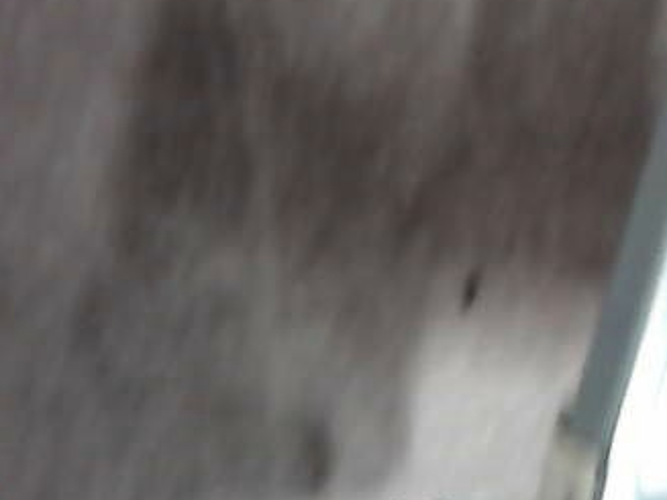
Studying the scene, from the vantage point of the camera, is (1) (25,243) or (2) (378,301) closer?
(1) (25,243)

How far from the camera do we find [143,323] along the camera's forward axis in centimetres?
11.0

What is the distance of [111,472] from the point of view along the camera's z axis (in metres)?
0.112

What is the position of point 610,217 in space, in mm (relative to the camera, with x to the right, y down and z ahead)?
(43, -5, 142)

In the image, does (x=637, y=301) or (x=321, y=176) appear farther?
(x=321, y=176)

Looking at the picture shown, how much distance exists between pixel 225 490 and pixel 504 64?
0.068 metres

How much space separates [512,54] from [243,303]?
0.049 meters

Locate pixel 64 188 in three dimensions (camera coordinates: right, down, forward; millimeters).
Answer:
(-28, -6, 101)

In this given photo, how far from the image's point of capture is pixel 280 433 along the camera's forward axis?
0.123m

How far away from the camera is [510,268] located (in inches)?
5.31

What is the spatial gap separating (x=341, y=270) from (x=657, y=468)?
4.7cm

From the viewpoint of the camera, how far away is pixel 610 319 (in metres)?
0.093

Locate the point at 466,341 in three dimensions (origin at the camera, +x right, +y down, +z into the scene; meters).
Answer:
(0.019, 0.014, 0.135)

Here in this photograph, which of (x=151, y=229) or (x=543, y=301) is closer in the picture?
(x=151, y=229)

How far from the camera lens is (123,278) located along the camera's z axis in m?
0.107

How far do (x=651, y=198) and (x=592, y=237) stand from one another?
0.170 feet

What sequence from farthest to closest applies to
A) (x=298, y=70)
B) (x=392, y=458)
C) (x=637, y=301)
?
(x=392, y=458), (x=298, y=70), (x=637, y=301)

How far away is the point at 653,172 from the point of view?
0.299 ft

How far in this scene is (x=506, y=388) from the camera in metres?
0.142

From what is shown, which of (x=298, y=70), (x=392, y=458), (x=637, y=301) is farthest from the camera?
(x=392, y=458)

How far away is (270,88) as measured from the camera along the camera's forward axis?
0.361ft

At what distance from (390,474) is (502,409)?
0.071 feet

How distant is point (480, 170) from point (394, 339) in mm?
26
